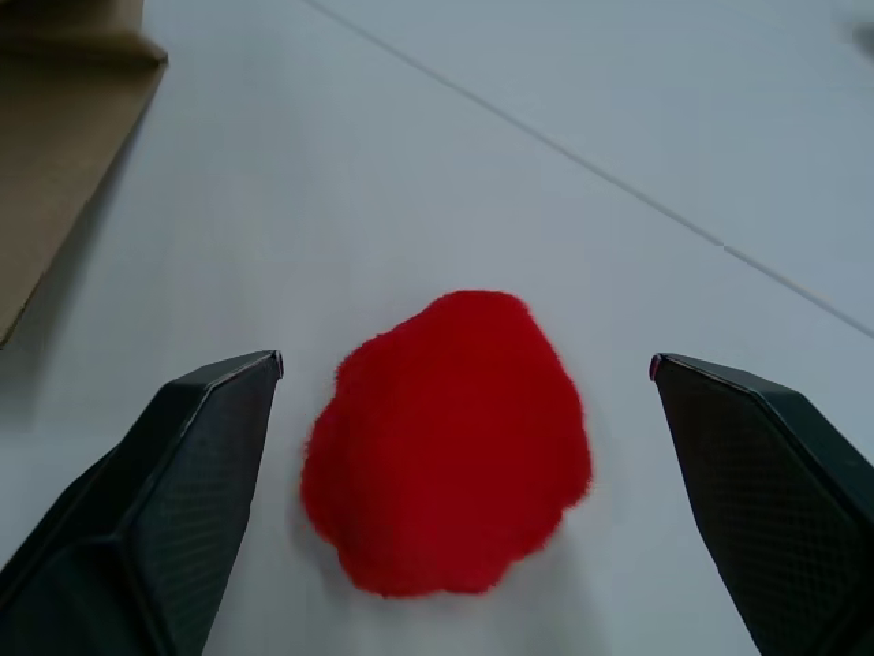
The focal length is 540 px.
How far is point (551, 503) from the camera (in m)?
0.116
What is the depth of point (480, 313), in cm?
13.7
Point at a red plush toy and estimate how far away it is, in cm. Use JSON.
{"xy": [448, 443], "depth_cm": 10.9}
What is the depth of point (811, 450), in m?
0.062
